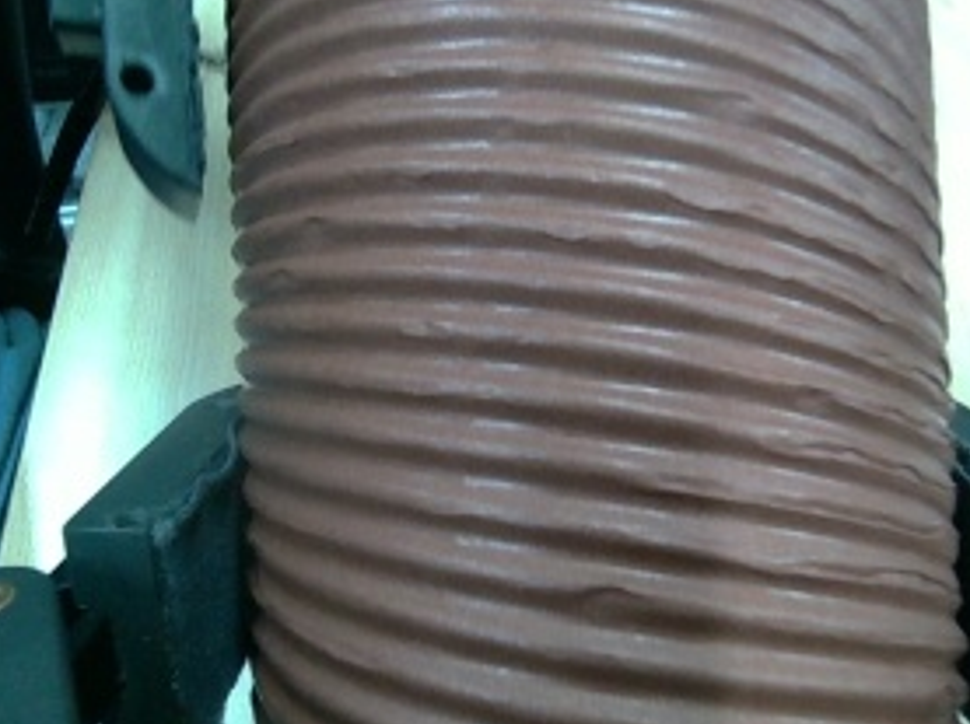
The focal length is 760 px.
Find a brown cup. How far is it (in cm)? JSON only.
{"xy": [593, 386], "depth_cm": 5.7}
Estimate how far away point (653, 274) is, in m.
0.058
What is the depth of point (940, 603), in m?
0.065
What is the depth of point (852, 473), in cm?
6.0
